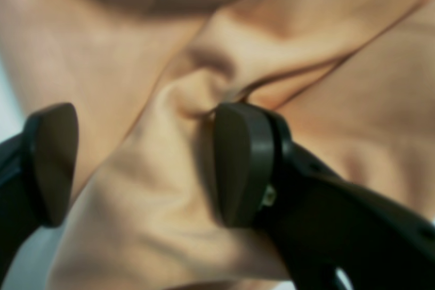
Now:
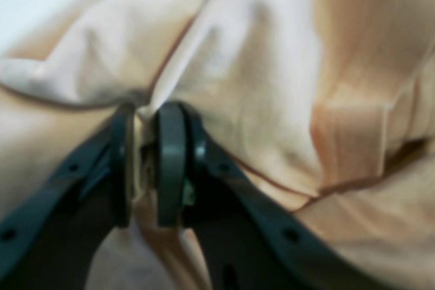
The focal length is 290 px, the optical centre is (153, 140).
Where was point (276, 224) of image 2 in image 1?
on the gripper
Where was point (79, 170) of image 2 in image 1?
on the gripper
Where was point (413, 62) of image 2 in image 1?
out of view
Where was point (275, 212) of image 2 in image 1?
on the gripper
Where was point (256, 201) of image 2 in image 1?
on the gripper
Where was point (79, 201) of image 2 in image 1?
on the gripper
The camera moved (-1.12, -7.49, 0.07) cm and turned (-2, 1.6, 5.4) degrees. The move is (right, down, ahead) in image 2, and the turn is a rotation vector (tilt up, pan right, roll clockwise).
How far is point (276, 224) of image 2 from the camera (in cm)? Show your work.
Match in image 1: it moves with the camera, so can't triangulate
Estimated depth ≈ 6.5 cm
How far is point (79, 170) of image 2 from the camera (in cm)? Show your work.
Match in image 1: it moves with the camera, so can't triangulate
Estimated depth ≈ 8.5 cm
